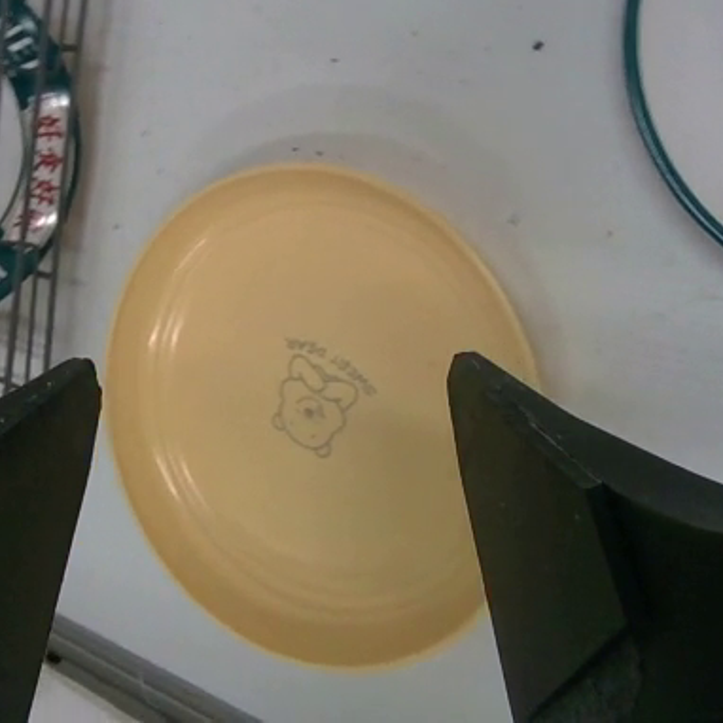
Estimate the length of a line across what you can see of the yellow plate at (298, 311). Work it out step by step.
Real size ≈ 19.4 cm
Opposite edges: (255, 642), (366, 176)
Apparent size = √((366 - 255)² + (642 - 176)²) = 479 px
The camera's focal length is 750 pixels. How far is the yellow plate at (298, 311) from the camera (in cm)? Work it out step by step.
Distance from the camera = focal length · real size / apparent size = 750 · 19.4 / 479 = 30.4 cm
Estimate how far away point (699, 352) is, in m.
0.240
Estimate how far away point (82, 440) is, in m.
0.138
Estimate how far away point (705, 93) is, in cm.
23.5
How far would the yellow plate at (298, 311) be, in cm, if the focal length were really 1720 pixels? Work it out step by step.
Distance from the camera = focal length · real size / apparent size = 1720 · 19.4 / 479 = 69.7 cm
